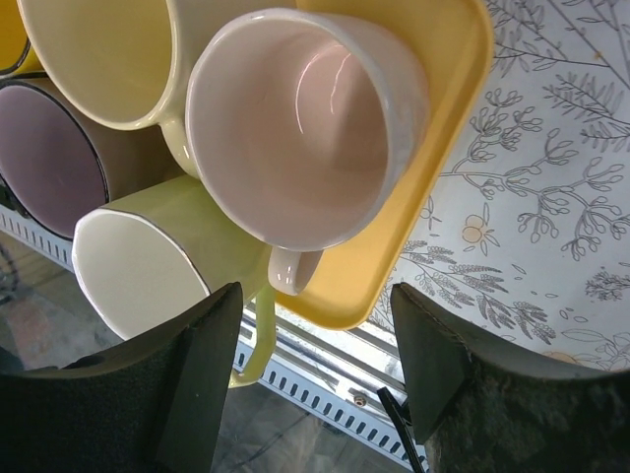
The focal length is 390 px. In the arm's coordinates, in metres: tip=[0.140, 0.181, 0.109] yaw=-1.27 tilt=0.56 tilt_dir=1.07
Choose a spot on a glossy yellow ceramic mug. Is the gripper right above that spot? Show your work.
Glossy yellow ceramic mug: pixel (18, 58)
Going straight down, the gripper lands at: (385, 201)
Gap right in the image: about -0.159 m
Gap up in the image: about 0.079 m
Image right, in the arm's axes = (cos(yaw), sin(yaw)) = (cos(-1.27), sin(-1.27)) = (0.296, -0.955)
Image up, in the arm's axes = (-sin(yaw), cos(yaw)) = (0.955, 0.296)
Move = gap right * image right + gap up * image up = -0.159 * (0.296, -0.955) + 0.079 * (0.955, 0.296) = (0.028, 0.175) m
New position = tip + move = (0.140, 0.181) + (0.028, 0.175) = (0.168, 0.356) m
Length of the move = sqrt(0.028^2 + 0.175^2) = 0.177 m
Lined up (within 0.02 m)? 0.177 >= 0.02, so no
